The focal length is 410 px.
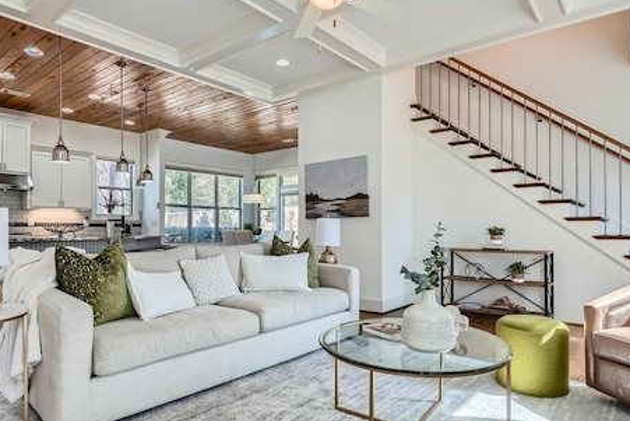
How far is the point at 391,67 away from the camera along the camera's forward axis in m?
4.86

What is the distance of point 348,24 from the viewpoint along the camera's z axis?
162 inches

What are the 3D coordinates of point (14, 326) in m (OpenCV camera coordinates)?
(-1.66, 0.64, 2.23)

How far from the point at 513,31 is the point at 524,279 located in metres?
2.66

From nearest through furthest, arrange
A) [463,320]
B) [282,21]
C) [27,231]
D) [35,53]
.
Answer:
1. [463,320]
2. [282,21]
3. [35,53]
4. [27,231]

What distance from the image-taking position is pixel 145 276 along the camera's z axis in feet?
9.08

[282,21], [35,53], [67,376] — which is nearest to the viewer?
[67,376]

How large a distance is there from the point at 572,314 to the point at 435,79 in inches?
147

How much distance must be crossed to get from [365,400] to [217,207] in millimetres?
7786

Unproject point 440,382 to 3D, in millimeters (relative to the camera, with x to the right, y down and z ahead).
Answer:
(758, 1039, 2443)

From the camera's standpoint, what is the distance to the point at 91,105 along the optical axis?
252 inches

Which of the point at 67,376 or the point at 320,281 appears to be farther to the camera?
the point at 320,281

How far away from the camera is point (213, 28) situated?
161 inches

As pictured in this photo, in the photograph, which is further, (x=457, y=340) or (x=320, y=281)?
(x=320, y=281)

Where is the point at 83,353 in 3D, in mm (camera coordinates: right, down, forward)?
(-1158, 713, 2007)

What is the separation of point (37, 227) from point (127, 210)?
5.04 ft

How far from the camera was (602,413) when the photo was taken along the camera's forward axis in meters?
2.33

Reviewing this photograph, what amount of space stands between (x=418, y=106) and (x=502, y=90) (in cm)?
116

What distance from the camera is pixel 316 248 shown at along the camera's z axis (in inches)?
227

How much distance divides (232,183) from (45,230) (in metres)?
4.18

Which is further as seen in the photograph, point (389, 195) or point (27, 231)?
point (27, 231)

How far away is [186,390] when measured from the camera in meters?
2.44

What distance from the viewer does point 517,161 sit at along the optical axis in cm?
561
